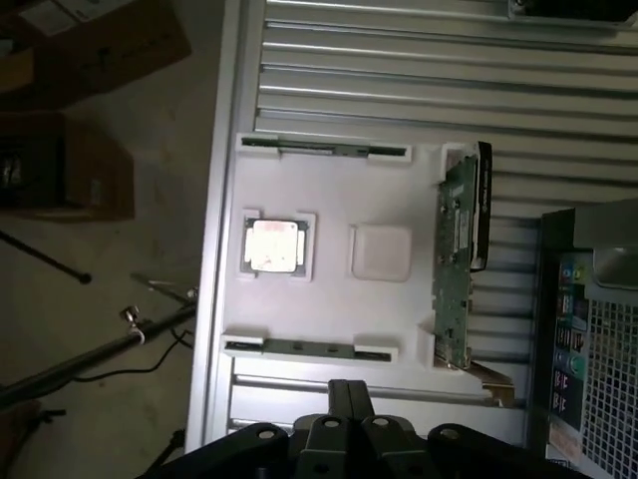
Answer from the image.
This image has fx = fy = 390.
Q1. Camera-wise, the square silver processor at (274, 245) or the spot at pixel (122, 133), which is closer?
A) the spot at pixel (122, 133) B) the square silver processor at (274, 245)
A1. B

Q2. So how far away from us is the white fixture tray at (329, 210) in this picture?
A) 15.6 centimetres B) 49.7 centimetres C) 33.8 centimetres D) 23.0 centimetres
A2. C

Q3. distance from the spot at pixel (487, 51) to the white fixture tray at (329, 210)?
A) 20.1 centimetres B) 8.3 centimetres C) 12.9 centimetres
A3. A

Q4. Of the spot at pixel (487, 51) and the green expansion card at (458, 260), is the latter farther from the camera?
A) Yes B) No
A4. B

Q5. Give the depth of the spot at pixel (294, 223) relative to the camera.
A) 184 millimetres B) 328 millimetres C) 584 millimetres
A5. B

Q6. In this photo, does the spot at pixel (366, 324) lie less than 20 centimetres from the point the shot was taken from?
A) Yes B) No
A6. B

